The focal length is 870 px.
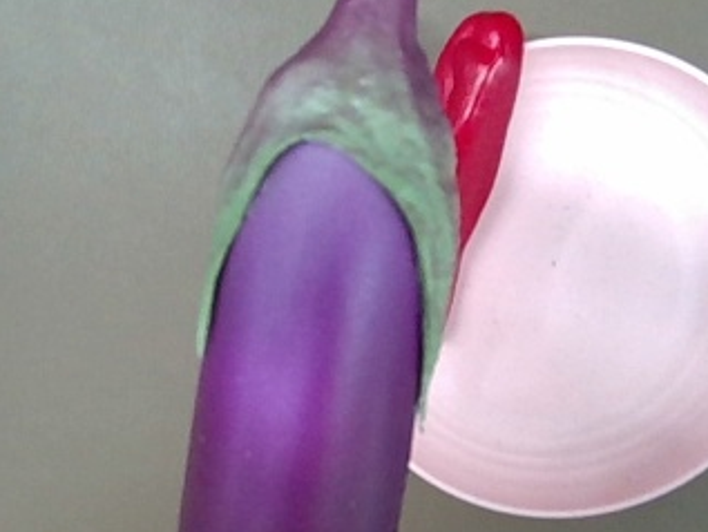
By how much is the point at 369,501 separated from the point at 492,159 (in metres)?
0.23

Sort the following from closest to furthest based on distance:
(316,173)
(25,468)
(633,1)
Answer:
(316,173)
(633,1)
(25,468)

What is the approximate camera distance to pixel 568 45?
34.0cm

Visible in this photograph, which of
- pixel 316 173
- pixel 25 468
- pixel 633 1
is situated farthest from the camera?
pixel 25 468

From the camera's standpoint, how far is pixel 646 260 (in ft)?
1.22

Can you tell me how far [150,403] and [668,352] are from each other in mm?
230

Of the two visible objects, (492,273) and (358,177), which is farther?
(492,273)

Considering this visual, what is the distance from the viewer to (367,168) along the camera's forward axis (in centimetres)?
11.2

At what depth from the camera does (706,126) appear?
352 millimetres

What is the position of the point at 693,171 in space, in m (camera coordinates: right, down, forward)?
(0.139, -0.038, 0.361)

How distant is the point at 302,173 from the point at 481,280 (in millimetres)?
271

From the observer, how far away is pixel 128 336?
0.39 meters

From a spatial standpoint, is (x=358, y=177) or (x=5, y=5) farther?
(x=5, y=5)

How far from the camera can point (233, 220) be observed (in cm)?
11.6

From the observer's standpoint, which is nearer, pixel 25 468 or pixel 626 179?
pixel 626 179

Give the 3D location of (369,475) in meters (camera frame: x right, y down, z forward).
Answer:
(0.002, 0.028, 0.115)

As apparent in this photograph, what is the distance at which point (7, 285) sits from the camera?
15.10 inches

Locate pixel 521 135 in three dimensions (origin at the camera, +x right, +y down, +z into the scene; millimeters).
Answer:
(69, -53, 364)

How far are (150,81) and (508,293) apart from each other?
17.8 cm

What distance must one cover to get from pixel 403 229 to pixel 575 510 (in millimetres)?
285

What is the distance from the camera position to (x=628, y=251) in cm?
37.1

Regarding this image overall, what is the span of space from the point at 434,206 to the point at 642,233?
0.28 metres

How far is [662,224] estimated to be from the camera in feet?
1.21
